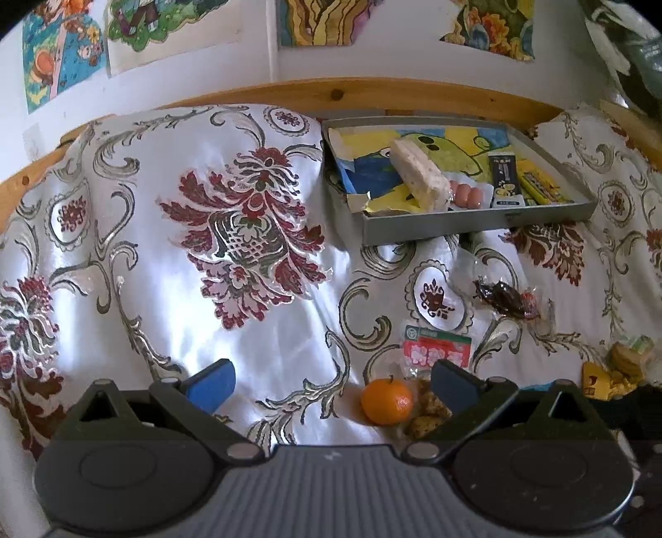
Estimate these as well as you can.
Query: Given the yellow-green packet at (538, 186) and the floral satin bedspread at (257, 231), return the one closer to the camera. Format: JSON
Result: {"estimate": "floral satin bedspread"}
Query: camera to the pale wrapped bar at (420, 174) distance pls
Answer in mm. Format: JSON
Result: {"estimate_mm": 288}
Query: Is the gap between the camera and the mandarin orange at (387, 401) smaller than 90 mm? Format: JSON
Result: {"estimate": false}
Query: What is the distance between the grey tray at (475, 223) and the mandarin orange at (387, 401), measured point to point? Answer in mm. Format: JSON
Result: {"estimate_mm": 204}
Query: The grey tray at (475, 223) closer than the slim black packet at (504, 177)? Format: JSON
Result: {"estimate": true}
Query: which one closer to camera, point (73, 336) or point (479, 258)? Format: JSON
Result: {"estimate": "point (73, 336)"}
